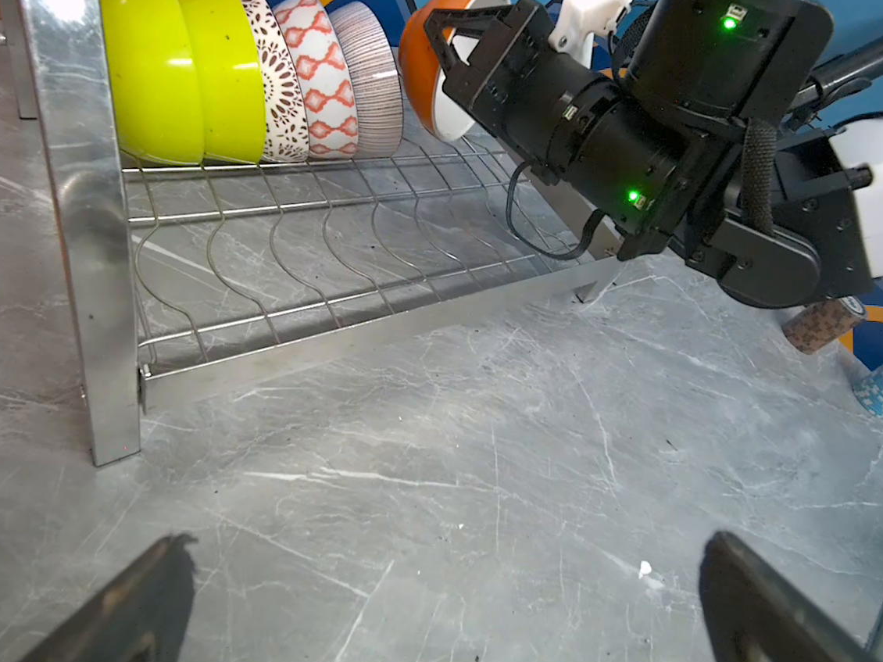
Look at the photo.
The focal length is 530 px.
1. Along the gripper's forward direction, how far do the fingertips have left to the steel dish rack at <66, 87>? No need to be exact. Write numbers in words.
Ten centimetres
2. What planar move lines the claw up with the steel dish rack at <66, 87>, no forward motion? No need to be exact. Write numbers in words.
Twelve centimetres left and six centimetres up
